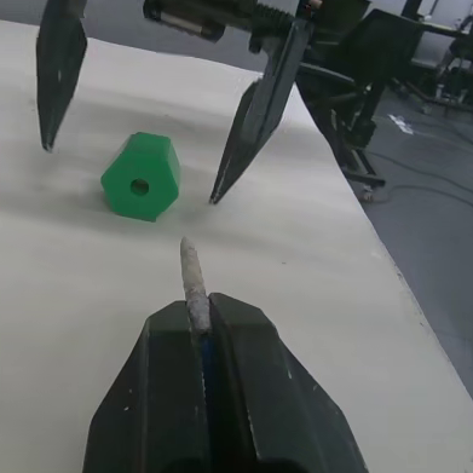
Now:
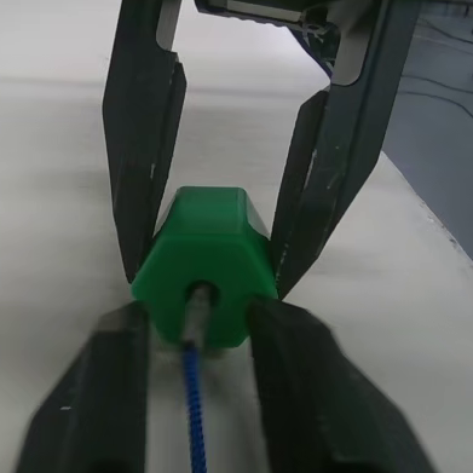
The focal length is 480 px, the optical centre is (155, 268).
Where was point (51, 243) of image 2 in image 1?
[95, 225]
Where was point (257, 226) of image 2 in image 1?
moved
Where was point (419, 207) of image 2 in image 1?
[378, 249]
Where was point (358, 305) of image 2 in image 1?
[313, 300]
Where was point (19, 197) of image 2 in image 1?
[74, 193]
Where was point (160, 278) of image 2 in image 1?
moved
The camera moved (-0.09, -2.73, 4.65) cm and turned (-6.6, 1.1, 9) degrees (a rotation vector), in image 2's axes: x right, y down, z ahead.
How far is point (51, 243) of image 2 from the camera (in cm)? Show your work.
In image 1: (95, 225)
Lens distortion: small
Without the rotation = (95, 225) rotated by (6.6, -1.1, -9) degrees = (74, 179)
Shift in y = 179 − 243 = -64 px
Pixels from centre = 179 − 268 = -89 px
Depth = (focal length × move down − pixels from centre × move ahead) ÷ shift = (480 × (-2.73) − (-89) × 4.65) ÷ (-64) = (-1310.4 − (-413.85)) ÷ (-64) = -896.55 ÷ (-64) = 14.0 cm
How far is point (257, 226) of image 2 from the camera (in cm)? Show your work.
In image 1: it moved, so can't triangulate
Depth ≈ 10.8 cm
